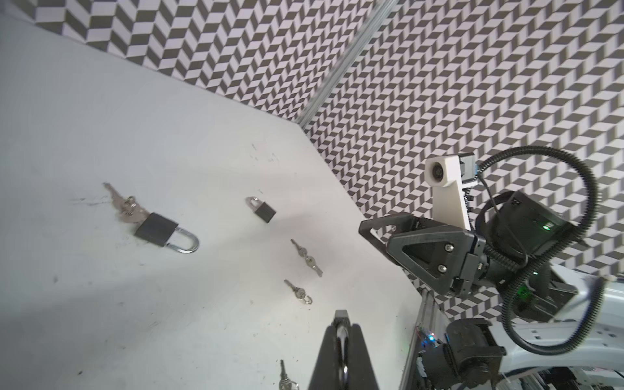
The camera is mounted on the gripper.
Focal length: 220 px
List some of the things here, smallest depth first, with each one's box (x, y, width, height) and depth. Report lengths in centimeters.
silver key: [103, 183, 47, 40]; 24.2 cm
silver key: [284, 280, 28, 24]; 34.1 cm

